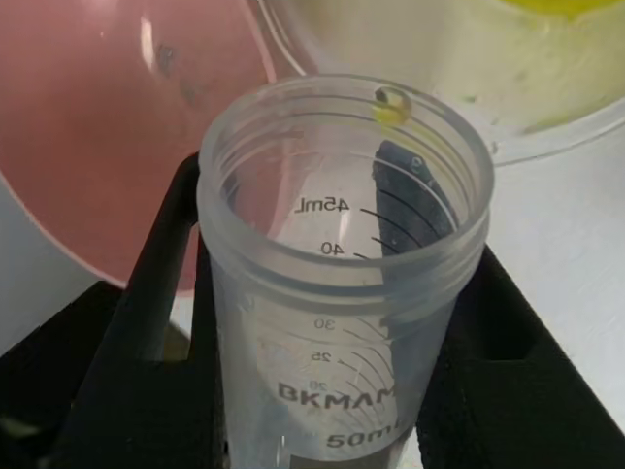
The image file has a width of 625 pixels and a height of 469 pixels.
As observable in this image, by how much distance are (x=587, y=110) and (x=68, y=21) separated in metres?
0.196

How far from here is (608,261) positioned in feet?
0.758

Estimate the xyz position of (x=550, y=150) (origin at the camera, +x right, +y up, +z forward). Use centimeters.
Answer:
(8.0, 2.9, 22.0)

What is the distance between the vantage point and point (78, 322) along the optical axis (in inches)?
35.28

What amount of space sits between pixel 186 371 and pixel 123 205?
0.198m

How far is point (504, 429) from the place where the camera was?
0.239 ft

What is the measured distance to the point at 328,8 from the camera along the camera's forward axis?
8.99 inches

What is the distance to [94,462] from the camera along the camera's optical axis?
0.215 ft

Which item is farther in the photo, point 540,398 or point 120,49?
point 120,49

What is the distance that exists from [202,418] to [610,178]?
0.611 feet

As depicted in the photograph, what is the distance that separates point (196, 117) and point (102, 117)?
0.137 ft

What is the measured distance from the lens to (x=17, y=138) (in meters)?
0.248

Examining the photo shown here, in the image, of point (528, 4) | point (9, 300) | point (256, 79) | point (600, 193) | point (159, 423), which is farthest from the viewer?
point (9, 300)

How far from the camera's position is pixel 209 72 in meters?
0.256

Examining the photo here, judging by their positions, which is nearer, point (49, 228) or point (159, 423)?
point (159, 423)

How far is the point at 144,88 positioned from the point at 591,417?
23.6 cm

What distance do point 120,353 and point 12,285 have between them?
1.775 ft

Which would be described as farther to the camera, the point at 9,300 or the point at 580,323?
the point at 9,300

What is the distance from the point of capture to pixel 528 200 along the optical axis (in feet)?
0.765

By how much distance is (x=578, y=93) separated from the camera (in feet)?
0.680

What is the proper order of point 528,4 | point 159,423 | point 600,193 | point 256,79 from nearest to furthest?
1. point 159,423
2. point 528,4
3. point 600,193
4. point 256,79

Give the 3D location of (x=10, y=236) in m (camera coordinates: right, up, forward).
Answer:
(-0.249, -0.002, 0.494)

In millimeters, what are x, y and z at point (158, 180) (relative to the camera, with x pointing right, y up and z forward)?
(-68, 24, 270)
